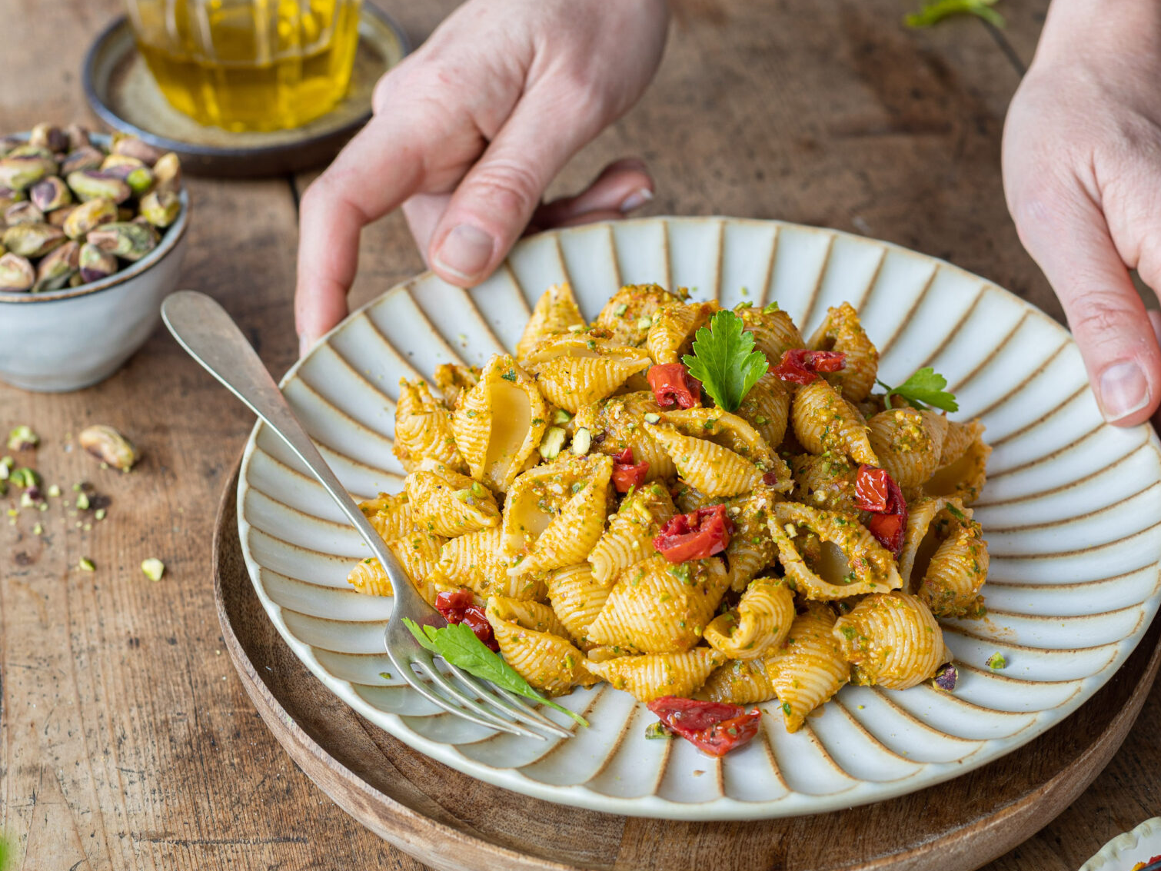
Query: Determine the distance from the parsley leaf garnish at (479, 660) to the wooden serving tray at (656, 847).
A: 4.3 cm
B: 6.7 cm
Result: B
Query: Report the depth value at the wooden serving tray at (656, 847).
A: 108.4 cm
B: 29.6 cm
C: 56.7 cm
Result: C
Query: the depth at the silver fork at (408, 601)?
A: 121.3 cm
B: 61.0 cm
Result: B
